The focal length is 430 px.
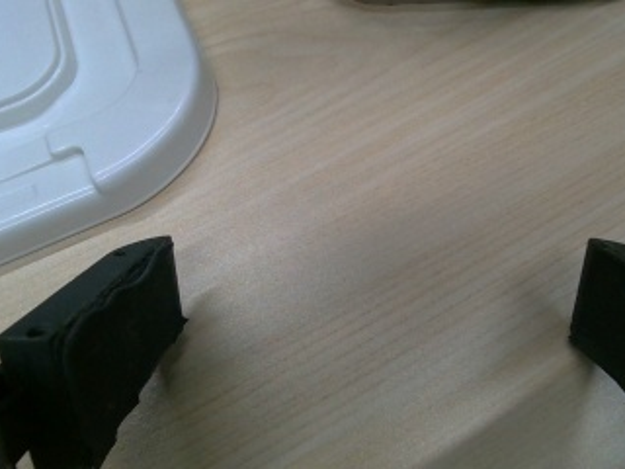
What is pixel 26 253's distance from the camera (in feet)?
0.363

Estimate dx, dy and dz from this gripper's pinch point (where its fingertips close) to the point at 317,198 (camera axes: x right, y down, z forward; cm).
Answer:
(-1.5, -1.7, 0.2)

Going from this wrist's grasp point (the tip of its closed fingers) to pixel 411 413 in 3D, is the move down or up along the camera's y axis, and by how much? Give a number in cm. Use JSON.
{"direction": "down", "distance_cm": 3.1}

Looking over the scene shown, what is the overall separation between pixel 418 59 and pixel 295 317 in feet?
0.303

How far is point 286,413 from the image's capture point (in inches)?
3.62

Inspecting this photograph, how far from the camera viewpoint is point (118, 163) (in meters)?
0.108

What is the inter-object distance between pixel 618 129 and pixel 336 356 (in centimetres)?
10.6

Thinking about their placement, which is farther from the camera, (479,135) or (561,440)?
(479,135)

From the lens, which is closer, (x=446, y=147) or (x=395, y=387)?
(x=395, y=387)

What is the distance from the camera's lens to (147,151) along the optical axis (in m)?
0.109

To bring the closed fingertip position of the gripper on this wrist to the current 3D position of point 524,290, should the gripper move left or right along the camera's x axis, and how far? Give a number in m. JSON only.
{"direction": "right", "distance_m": 0.035}

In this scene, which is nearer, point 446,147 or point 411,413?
point 411,413

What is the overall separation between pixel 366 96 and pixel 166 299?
8.5 cm

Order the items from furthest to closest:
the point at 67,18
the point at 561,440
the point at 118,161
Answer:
the point at 67,18
the point at 118,161
the point at 561,440

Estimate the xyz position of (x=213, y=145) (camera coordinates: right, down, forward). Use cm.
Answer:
(-2.8, -2.6, 12.4)

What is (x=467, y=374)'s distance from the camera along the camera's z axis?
9.3 cm

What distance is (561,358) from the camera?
0.093m

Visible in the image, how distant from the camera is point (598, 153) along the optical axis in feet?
0.383

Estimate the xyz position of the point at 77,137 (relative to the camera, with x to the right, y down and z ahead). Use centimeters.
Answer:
(-6.0, -2.5, 11.2)

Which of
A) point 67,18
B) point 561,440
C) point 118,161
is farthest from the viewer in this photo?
point 67,18

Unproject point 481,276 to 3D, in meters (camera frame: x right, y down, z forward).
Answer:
(0.042, 0.010, 0.103)

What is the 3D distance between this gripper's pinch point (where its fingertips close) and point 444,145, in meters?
0.040

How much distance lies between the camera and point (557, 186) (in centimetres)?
11.3

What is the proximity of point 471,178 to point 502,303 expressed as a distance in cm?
3.6

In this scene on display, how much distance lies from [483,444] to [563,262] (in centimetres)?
4.9

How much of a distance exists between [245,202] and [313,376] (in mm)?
49

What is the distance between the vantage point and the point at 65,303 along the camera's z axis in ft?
0.211
